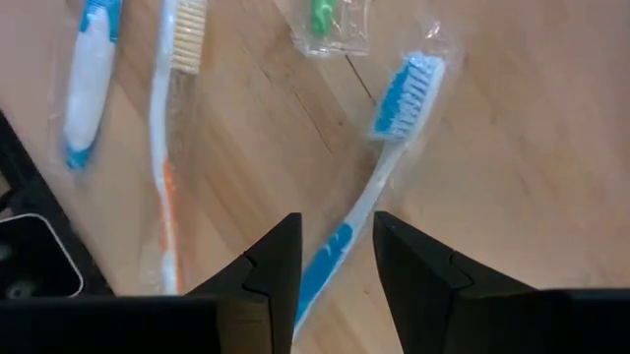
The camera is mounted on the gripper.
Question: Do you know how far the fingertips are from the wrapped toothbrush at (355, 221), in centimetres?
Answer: The wrapped toothbrush at (355, 221) is 1.2 centimetres away.

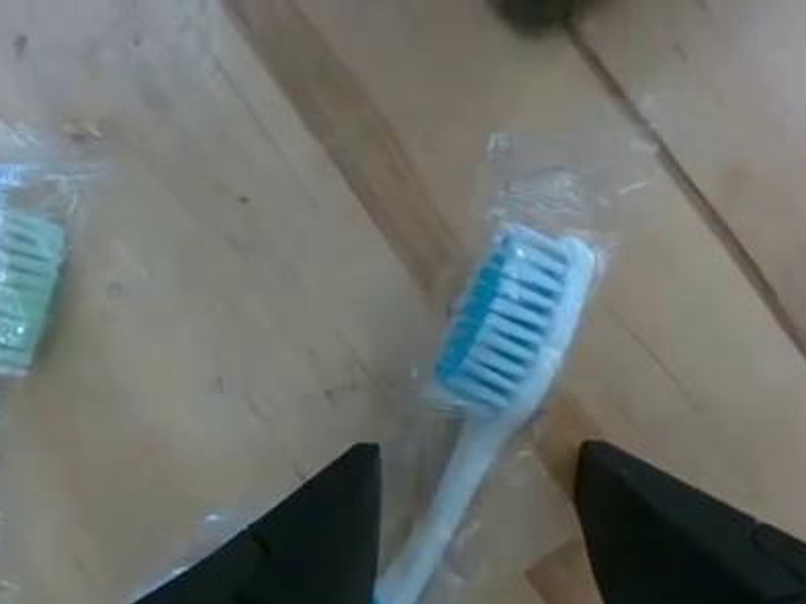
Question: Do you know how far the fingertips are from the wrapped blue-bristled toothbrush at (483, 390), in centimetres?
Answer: The wrapped blue-bristled toothbrush at (483, 390) is 1.4 centimetres away.

